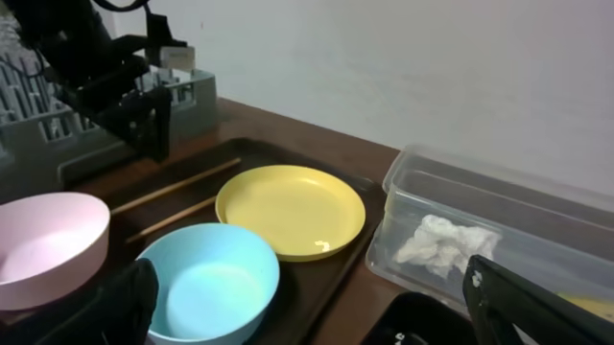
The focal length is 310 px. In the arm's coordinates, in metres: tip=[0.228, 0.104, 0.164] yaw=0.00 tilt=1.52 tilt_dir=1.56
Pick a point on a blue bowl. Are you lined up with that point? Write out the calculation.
Blue bowl: pixel (207, 278)
Spot straight below the gripper: below the picture
Offset right in the picture ≈ -0.081 m
Offset up in the picture ≈ 0.147 m
Picture right, in the arm's axes = (cos(yaw), sin(yaw)) = (cos(0.00), sin(0.00)) = (1.000, 0.000)
Picture up, in the arm's axes = (-sin(yaw), cos(yaw)) = (0.000, 1.000)
Move = offset right × picture right + offset up × picture up = -0.081 × (1.000, 0.000) + 0.147 × (0.000, 1.000) = (-0.081, 0.147) m
New position = tip + move = (0.228, 0.104) + (-0.081, 0.147) = (0.147, 0.251) m
Length of the move = √((-0.081)² + 0.147²) = 0.168 m
Lined up (within 0.02 m)? 0.168 ≥ 0.02, so no
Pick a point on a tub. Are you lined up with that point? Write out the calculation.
Tub: pixel (499, 192)
Spot straight below the gripper: below the picture
Offset right in the picture ≈ 0.226 m
Offset up in the picture ≈ 0.231 m
Picture right, in the arm's axes = (cos(yaw), sin(yaw)) = (cos(0.00), sin(0.00)) = (1.000, 0.000)
Picture up, in the arm's axes = (-sin(yaw), cos(yaw)) = (0.000, 1.000)
Move = offset right × picture right + offset up × picture up = 0.226 × (1.000, 0.000) + 0.231 × (0.000, 1.000) = (0.226, 0.231) m
New position = tip + move = (0.228, 0.104) + (0.226, 0.231) = (0.454, 0.335) m
Length of the move = √(0.226² + 0.231²) = 0.323 m
Lined up (within 0.02 m)? 0.323 ≥ 0.02, so no
